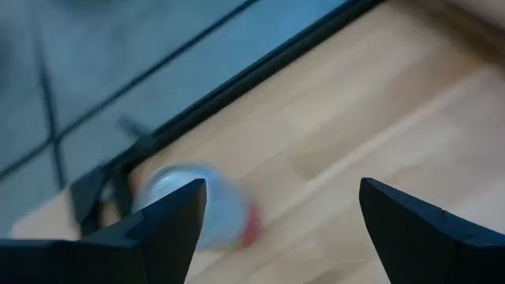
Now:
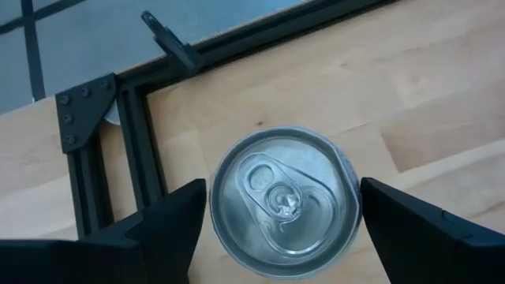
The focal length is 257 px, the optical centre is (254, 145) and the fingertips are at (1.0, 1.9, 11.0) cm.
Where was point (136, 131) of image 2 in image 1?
[123, 198]
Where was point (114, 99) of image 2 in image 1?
[106, 180]
